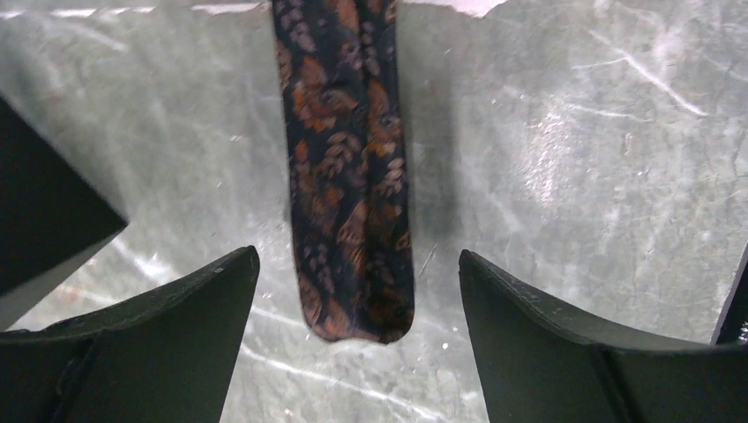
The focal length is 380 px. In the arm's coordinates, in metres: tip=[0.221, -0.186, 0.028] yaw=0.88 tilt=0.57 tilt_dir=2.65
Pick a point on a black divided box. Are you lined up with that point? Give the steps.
Black divided box: at (61, 222)
Spot straight below the gripper: (357, 258)
Offset right in the image ≈ -0.120 m
Offset up in the image ≈ 0.012 m
Image right, in the arm's axes = (cos(yaw), sin(yaw)) = (cos(0.88), sin(0.88)) = (0.637, 0.771)
Image up, in the arm's axes = (-sin(yaw), cos(yaw)) = (-0.771, 0.637)
Move = offset right · image right + offset up · image up = -0.120 · (0.637, 0.771) + 0.012 · (-0.771, 0.637) = (-0.086, -0.085) m
Target = tip + move = (0.221, -0.186) + (-0.086, -0.085) = (0.135, -0.271) m
Distance to move = √((-0.086)² + (-0.085)²) = 0.121 m
Lined up (within 0.02 m)? 0.121 ≥ 0.02, so no
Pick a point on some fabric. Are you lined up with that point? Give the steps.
Fabric: at (333, 33)
Spot straight below the gripper: (357, 258)
Offset right in the image ≈ -0.009 m
Offset up in the image ≈ 0.082 m
Image right, in the arm's axes = (cos(yaw), sin(yaw)) = (cos(0.88), sin(0.88)) = (0.637, 0.771)
Image up, in the arm's axes = (-sin(yaw), cos(yaw)) = (-0.771, 0.637)
Move = offset right · image right + offset up · image up = -0.009 · (0.637, 0.771) + 0.082 · (-0.771, 0.637) = (-0.069, 0.045) m
Target = tip + move = (0.221, -0.186) + (-0.069, 0.045) = (0.152, -0.141) m
Distance to move = √((-0.069)² + 0.045²) = 0.082 m
Lined up (within 0.02 m)? 0.082 ≥ 0.02, so no
